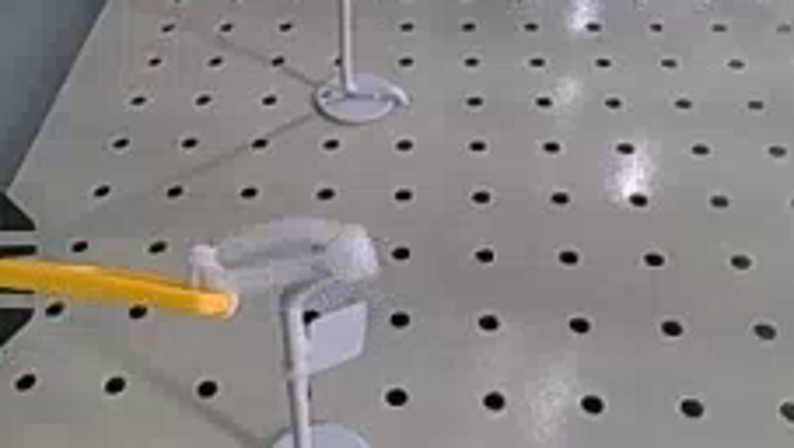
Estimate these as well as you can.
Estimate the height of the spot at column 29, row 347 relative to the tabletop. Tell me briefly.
Relative to the tabletop, the height of the spot at column 29, row 347 is 0.0 cm.
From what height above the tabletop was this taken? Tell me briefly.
The lens's height over the tabletop is 19.8 cm.
